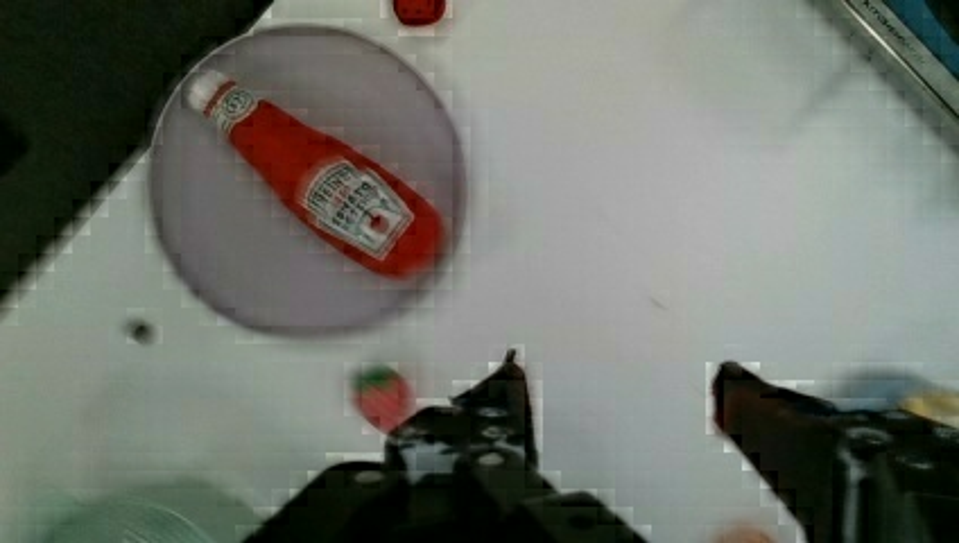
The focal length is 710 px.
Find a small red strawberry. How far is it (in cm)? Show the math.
Pixel: (383, 394)
Opposite edges: (361, 413), (400, 374)
Apparent size = sqrt((400 - 361)^2 + (413 - 374)^2) = 55 px
Physical size ≈ 4.4 cm
Depth = focal length * physical size / apparent size = 710 * 4.4 / 55 = 56.8 cm
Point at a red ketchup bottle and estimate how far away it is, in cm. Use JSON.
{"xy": [322, 204], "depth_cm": 53.3}
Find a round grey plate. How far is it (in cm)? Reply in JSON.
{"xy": [209, 265], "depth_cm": 57.1}
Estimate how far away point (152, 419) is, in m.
0.579
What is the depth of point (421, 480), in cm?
10.9
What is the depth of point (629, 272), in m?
0.587
